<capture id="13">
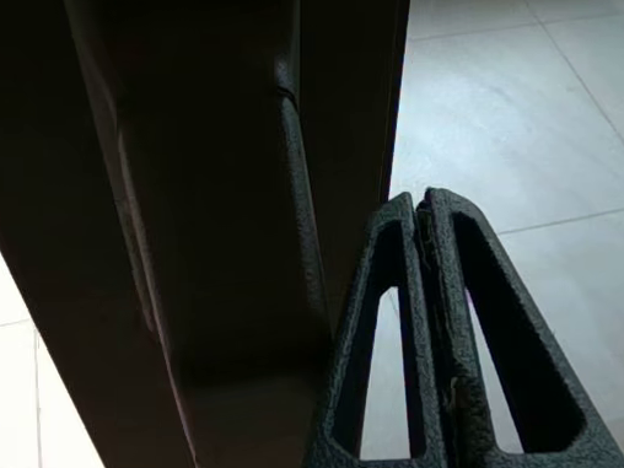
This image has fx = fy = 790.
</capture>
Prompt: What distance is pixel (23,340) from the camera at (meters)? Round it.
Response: 1.3

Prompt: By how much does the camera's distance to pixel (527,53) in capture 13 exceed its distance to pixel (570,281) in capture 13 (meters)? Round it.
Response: 0.4

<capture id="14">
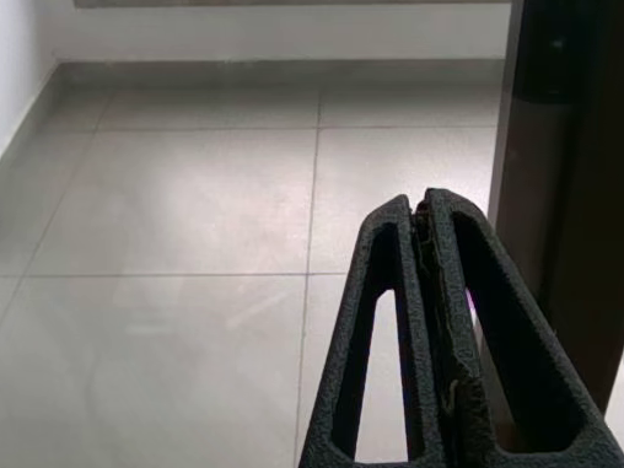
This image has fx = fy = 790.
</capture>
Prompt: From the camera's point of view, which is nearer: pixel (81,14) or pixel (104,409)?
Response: pixel (104,409)

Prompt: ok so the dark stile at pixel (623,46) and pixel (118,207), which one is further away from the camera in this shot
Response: pixel (118,207)

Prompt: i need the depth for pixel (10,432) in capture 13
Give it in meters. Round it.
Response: 1.2

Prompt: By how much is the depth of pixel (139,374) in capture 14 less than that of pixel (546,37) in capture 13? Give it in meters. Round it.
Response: 0.3

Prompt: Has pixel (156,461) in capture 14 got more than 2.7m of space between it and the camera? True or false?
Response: false

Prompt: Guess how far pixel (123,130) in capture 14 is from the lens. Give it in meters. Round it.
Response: 2.1

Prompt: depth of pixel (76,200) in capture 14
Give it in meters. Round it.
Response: 1.9

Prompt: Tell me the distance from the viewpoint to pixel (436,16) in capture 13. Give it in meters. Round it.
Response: 1.9

